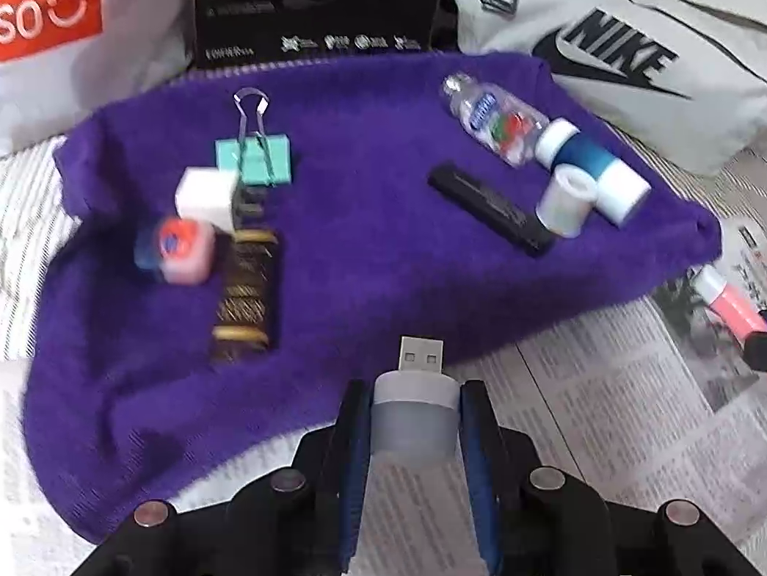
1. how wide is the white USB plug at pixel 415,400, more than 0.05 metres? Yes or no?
no
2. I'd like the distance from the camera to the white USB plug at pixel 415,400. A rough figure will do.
The depth is 0.11 metres.
